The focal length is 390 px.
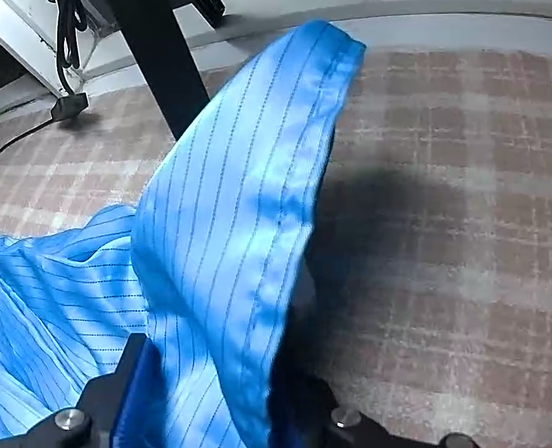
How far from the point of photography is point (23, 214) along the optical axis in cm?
24.5

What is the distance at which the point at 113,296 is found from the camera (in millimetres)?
148

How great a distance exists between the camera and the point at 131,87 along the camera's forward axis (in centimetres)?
26.9

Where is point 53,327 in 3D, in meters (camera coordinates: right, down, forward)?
(-0.102, 0.048, 0.157)

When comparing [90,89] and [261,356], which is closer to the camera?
[261,356]

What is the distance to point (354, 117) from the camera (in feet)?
0.539

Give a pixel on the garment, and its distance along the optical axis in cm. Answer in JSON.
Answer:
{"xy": [237, 201], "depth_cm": 8.0}

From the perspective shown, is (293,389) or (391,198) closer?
(293,389)

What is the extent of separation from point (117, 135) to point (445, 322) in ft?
0.736

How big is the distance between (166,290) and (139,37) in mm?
86

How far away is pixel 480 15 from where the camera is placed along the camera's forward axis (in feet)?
0.539

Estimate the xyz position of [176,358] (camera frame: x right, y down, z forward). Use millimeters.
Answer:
(-29, 40, 110)

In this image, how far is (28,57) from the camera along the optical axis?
263 mm

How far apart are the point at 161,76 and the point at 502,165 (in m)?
0.126

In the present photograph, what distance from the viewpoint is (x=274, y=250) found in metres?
0.075

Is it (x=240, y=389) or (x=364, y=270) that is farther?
(x=364, y=270)

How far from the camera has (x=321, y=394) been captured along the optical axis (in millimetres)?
91

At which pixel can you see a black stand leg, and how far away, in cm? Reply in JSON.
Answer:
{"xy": [142, 11], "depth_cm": 11.3}

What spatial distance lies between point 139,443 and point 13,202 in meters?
0.260
